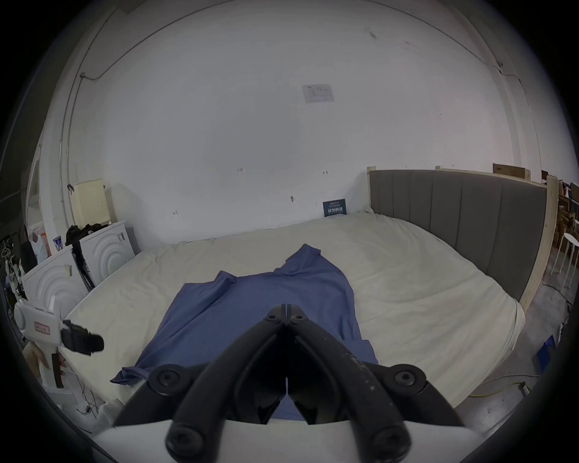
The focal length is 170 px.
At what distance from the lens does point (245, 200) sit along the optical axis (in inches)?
48.32

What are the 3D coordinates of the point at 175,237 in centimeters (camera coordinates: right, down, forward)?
(-100.0, 5.2, 129.1)

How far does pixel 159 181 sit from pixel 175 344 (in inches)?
53.44

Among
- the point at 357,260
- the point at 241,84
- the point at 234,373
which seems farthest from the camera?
the point at 241,84

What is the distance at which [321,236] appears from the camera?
873 mm

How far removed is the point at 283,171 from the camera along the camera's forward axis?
117.7 cm

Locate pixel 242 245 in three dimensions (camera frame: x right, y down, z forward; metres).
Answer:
(-0.267, 0.075, 0.955)

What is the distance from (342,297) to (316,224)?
28.00 inches

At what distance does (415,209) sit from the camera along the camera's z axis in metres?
0.65

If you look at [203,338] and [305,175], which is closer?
[203,338]

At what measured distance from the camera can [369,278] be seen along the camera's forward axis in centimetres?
47.4

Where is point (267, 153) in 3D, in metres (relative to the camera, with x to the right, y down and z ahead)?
(-0.161, -0.557, 1.134)

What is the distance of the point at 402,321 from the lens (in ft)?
0.99

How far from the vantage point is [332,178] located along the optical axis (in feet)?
3.94

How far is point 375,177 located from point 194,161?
4.348 feet

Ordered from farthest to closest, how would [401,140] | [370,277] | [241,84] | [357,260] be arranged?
[401,140]
[241,84]
[357,260]
[370,277]

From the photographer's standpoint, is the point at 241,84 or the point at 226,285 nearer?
the point at 226,285

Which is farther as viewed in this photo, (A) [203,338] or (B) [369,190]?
(B) [369,190]

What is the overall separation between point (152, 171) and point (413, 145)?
228.0 centimetres

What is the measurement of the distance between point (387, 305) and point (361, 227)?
0.58 m

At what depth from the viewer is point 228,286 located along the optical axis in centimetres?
54.2

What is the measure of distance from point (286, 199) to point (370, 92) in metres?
1.15

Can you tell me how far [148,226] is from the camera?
125.3 centimetres
